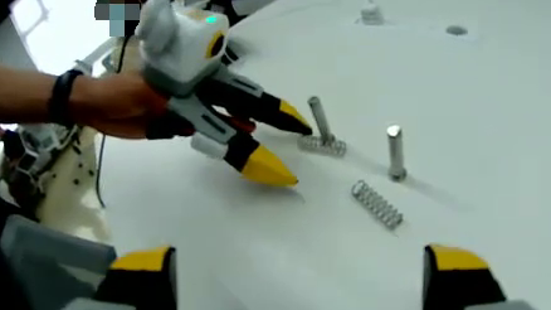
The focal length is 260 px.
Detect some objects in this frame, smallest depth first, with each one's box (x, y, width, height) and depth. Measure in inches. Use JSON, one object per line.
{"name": "metal spring", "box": [351, 180, 53, 51], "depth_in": 8.4}
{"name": "silver metal pin", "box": [386, 125, 20, 56], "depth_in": 8.6}
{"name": "silver metal pin", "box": [308, 96, 27, 49], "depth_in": 10.1}
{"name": "metal spring", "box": [298, 136, 49, 22], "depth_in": 10.9}

